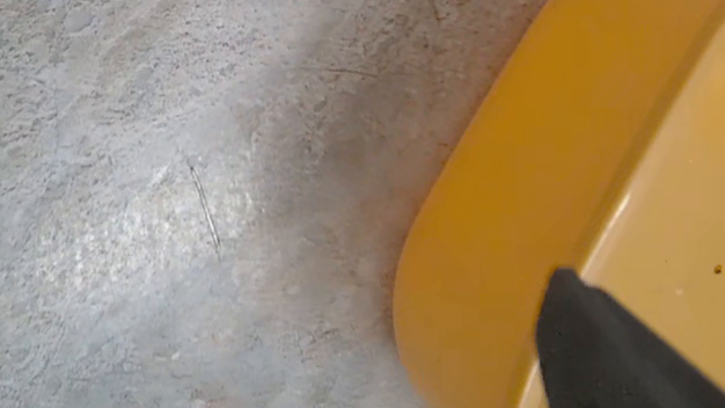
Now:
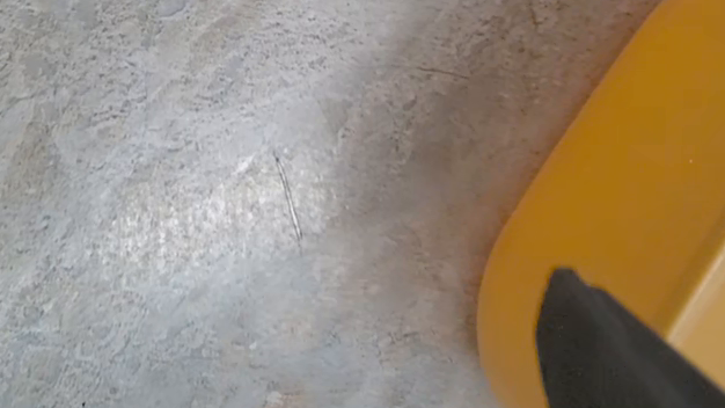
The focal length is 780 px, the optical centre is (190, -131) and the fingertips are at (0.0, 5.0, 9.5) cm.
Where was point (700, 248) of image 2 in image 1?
[588, 226]
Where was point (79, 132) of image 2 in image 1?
out of view
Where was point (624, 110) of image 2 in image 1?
[522, 98]
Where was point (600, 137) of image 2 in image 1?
[501, 126]
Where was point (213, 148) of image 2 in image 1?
[127, 161]
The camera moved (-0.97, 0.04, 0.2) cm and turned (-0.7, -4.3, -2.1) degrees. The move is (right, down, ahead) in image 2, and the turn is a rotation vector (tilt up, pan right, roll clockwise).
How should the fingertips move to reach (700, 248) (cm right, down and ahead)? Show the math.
In image 1: (588, 226)
Lens distortion: small
Corrected for the turn = (588, 226) rotated by (0.7, 4.3, 2.1) degrees = (648, 245)
Disparity in x = 648 - 700 = -52 px
Pixels from centre = 648 - 190 = 458 px
Depth = (focal length * move right - pixels from centre * move ahead) / disparity = (780 * (-0.97) - 458 * 0.2) / (-52) = (-756.6 - 91.6) / (-52) = -848.2 / (-52) = 16.3 cm
Right of the camera: about 10.7 cm
Down from the camera: about 7.4 cm
From the fingertips = (right, down, depth) - fingertips = (10.7, 7.4, 16.3) - (0.0, 5.0, 9.5) = (10.7, 2.4, 6.8) cm
Between the fingers? no
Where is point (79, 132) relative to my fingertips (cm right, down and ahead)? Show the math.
In image 1: out of view, so can't triangulate
Depth by eye: about 18.6 cm
Right of the camera: about -2.6 cm
Down from the camera: about 5.9 cm
From the fingertips = (right, down, depth) - fingertips = (-2.6, 5.9, 18.6) - (0.0, 5.0, 9.5) = (-2.6, 0.9, 9.1) cm
Between the fingers? no
